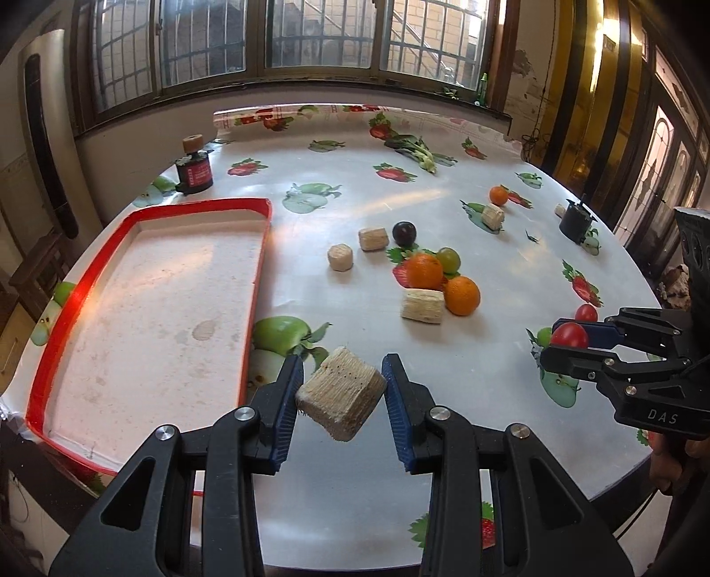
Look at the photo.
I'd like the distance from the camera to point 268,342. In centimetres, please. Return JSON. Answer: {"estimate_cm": 20.5}
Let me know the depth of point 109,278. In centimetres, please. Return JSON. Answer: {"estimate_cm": 23.3}
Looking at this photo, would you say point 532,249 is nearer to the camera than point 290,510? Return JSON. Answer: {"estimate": false}
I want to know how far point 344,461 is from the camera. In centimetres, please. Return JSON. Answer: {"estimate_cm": 14.7}
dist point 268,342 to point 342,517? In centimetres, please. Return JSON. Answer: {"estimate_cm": 13.8}
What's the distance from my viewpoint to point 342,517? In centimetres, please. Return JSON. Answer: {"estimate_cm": 12.1}
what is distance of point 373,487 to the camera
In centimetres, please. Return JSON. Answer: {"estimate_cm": 13.5}
